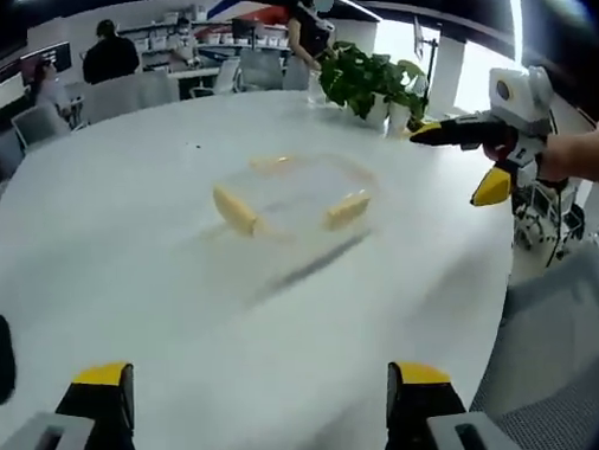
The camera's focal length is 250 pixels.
<question>What depth would a depth sensor at the camera report for the point at (x=142, y=248)?</question>
<answer>23.8cm</answer>
<question>What is the distance between the point at (x=269, y=116) and the point at (x=87, y=301), measured point to point?</question>
<answer>67.0cm</answer>
<question>What distance separates the point at (x=84, y=341) from the camera?</question>
<answer>14.0cm</answer>
<question>Estimate how far from the lens the point at (x=477, y=283) is.</question>
<answer>27.2cm</answer>
<question>How far into the scene is the point at (x=213, y=81), counting from the camera?</question>
<answer>260.0cm</answer>
<question>Does the point at (x=87, y=301) appear closer to the camera than the point at (x=269, y=116) in this picture? Return a boolean.</question>
<answer>true</answer>
<question>Guess how far the point at (x=240, y=341) is from the lens.</question>
<answer>17.9cm</answer>
